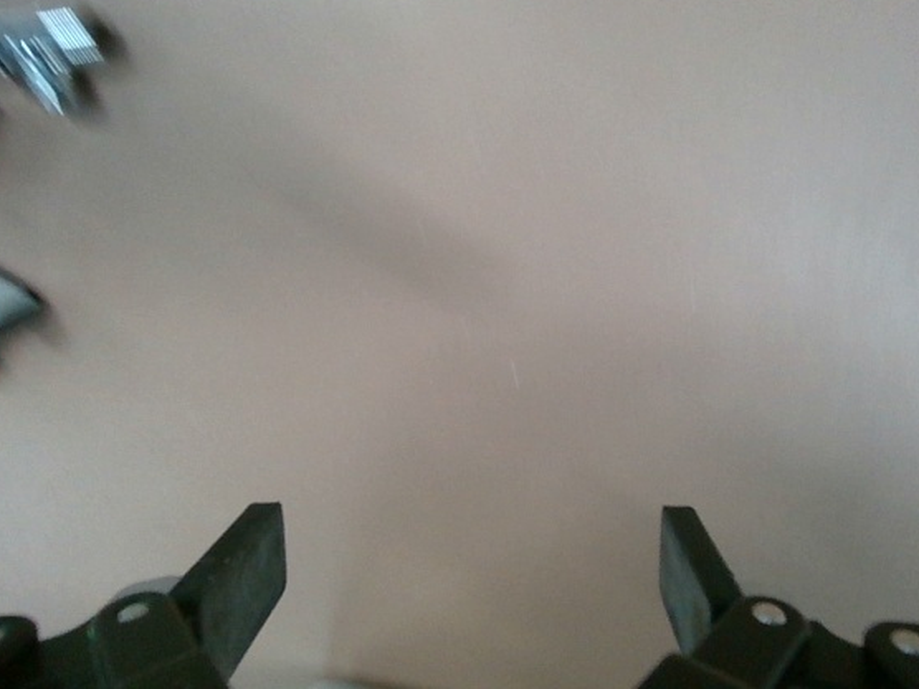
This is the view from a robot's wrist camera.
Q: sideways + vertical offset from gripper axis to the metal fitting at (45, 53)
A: left by 7.8 inches; up by 6.3 inches
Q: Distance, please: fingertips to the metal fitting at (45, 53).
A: 11.3 inches
